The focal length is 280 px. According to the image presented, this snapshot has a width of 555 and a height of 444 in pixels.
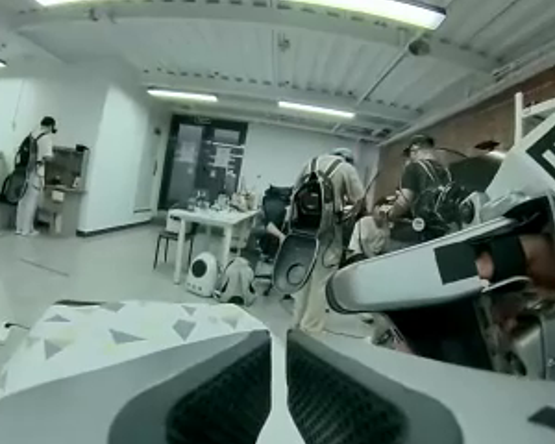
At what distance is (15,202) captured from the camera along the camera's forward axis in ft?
9.853

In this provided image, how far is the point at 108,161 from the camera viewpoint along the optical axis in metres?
3.999

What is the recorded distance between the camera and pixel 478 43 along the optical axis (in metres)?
2.103

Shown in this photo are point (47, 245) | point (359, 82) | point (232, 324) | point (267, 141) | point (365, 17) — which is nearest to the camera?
point (232, 324)

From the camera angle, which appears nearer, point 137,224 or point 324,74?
point 324,74

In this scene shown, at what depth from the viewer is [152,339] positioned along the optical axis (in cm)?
67.6

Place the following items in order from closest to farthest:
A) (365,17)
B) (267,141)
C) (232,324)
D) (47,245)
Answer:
(232,324)
(365,17)
(47,245)
(267,141)

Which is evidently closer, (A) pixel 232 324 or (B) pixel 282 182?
(A) pixel 232 324

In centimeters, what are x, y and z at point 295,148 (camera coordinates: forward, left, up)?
(453.3, -29.6, 121.7)

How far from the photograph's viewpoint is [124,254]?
3.400 meters

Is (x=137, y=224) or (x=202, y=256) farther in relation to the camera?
(x=137, y=224)

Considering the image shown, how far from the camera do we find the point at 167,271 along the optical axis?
10.331 feet

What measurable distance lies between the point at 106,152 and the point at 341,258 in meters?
3.904

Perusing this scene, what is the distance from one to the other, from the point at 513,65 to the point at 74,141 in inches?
221.98

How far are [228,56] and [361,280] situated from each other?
4088 mm

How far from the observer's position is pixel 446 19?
6.281ft

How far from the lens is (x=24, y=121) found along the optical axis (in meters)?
3.496

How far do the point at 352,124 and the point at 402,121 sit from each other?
843 mm

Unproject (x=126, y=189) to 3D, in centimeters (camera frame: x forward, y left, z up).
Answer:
(467.6, 273.7, 54.9)

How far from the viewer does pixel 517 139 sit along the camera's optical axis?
145.2 cm

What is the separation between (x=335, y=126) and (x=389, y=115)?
912 millimetres

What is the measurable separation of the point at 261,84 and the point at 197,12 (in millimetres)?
2053

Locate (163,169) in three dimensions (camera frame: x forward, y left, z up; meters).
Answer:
(4.933, 2.133, 0.963)
